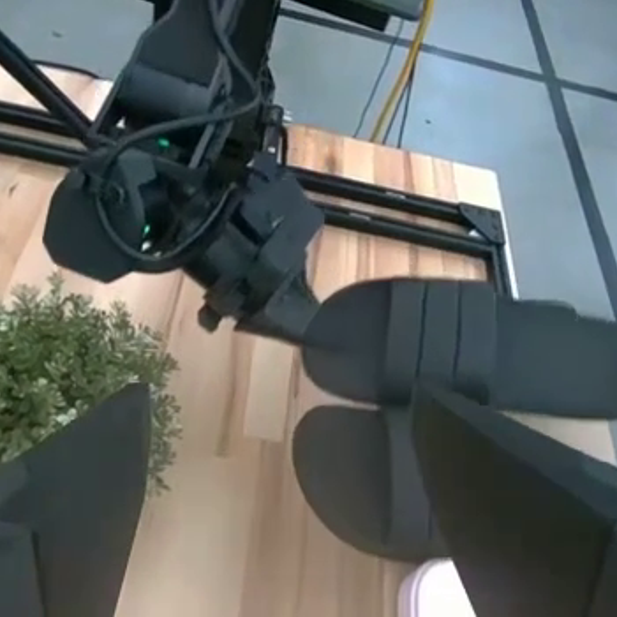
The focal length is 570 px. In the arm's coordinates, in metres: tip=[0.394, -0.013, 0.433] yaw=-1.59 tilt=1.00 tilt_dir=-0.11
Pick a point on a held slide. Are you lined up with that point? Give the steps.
Held slide: at (469, 344)
Going straight down, the gripper lands: below the image
Offset right in the image ≈ 0.198 m
Offset up in the image ≈ 0.175 m
Image right, in the arm's axes = (cos(yaw), sin(yaw)) = (cos(-1.59), sin(-1.59)) = (-0.019, -1.000)
Image up, in the arm's axes = (-sin(yaw), cos(yaw)) = (1.000, -0.019)
Move = offset right * image right + offset up * image up = 0.198 * (-0.019, -1.000) + 0.175 * (1.000, -0.019) = (0.171, -0.201) m
Target = tip + move = (0.394, -0.013) + (0.171, -0.201) = (0.565, -0.214) m
Length of the move = sqrt(0.171^2 + (-0.201)^2) = 0.264 m
Lined up (within 0.02 m)? 0.264 >= 0.02, so no
